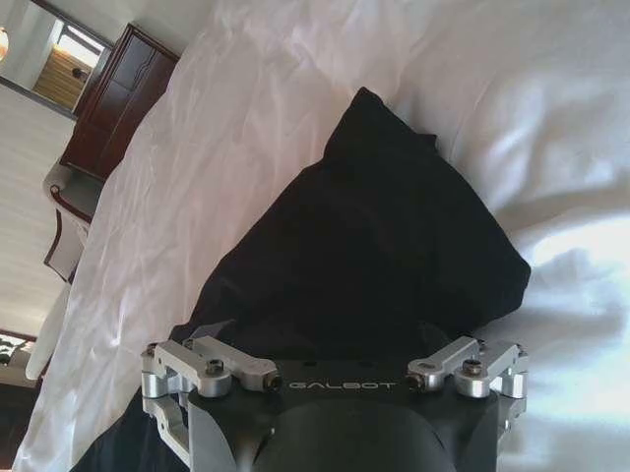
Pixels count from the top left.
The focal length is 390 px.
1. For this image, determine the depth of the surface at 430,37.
I'd say 27.5 centimetres.
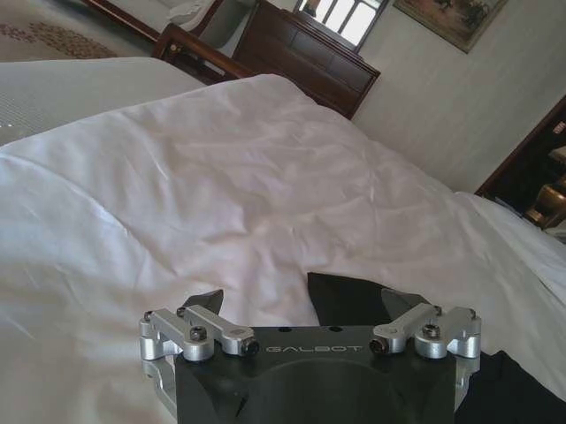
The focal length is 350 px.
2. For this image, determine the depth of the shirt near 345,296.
I'd say 43.5 centimetres.
